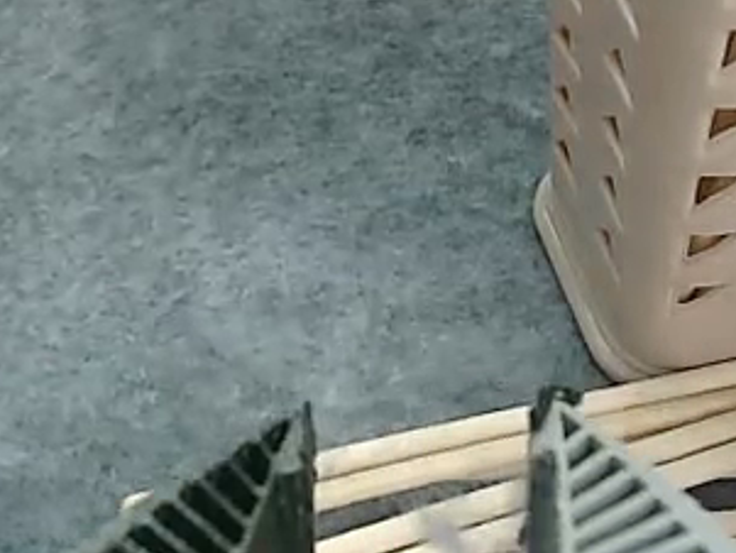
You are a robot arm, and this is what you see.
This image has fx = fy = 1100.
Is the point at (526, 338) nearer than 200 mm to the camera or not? Nope
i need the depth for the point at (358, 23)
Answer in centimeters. The depth is 32.3 cm.
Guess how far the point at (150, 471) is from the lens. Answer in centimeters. Looks like 23.6 cm.
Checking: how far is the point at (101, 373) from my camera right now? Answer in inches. Roughly 10.0 in from the viewpoint.
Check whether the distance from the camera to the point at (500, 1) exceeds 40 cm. Nope
